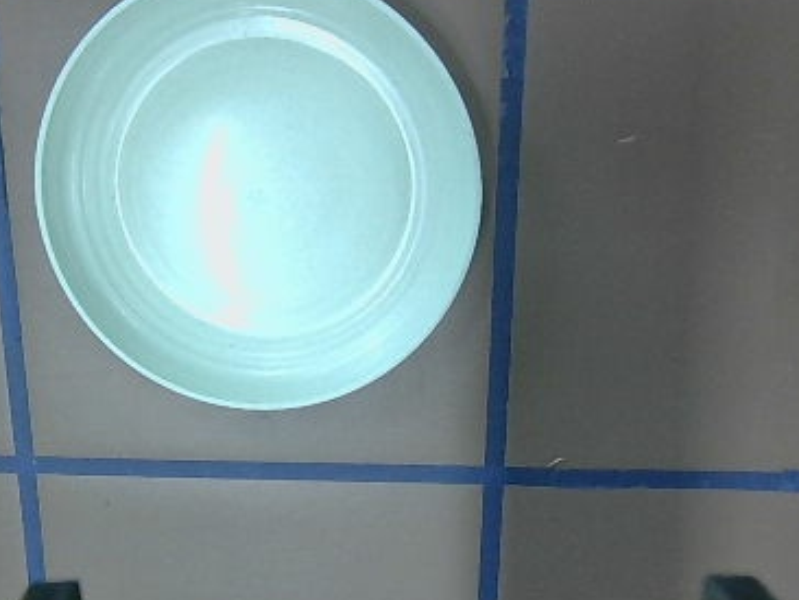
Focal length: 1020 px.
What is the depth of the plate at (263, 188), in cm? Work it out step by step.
Physical size ≈ 19.8 cm
Opposite edges: (97, 24), (418, 345)
Size in pixels = √((418 - 97)² + (345 - 24)²) = 454 px
Depth = focal length · physical size / size in pixels = 1020 · 19.8 / 454 = 44.5 cm
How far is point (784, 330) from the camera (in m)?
0.471
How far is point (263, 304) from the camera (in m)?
0.483
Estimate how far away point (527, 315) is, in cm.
48.0
